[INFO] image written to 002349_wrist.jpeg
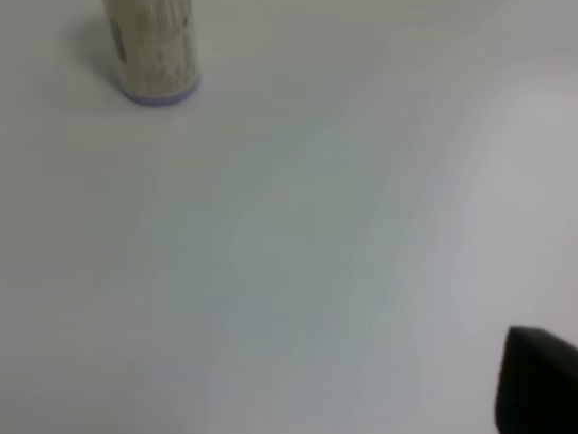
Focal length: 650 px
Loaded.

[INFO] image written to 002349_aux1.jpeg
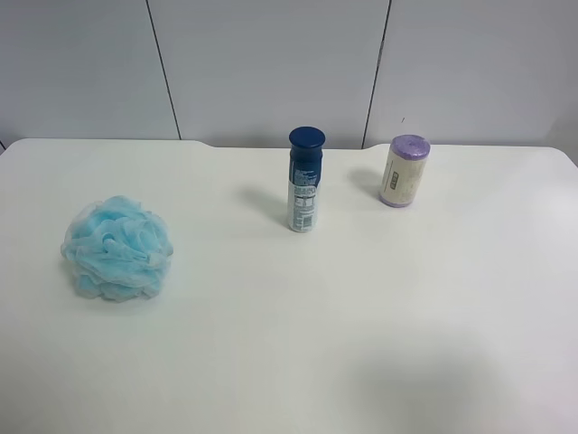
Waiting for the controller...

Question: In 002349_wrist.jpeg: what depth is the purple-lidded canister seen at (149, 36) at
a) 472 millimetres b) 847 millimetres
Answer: a)

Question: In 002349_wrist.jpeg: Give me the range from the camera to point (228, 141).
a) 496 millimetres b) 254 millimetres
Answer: a)

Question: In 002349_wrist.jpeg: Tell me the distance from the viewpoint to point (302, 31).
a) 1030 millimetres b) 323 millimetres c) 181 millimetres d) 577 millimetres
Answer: d)

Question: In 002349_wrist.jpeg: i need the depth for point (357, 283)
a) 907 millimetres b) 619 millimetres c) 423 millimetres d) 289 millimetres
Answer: c)

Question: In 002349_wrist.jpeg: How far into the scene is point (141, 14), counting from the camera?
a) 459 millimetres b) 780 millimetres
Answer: a)

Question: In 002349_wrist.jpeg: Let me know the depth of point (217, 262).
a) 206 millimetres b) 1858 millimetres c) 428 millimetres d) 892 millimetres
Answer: c)

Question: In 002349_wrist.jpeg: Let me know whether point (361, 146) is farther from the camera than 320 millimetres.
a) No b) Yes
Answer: b)

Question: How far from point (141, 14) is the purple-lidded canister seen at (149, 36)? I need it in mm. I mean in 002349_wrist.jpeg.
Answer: 18 millimetres

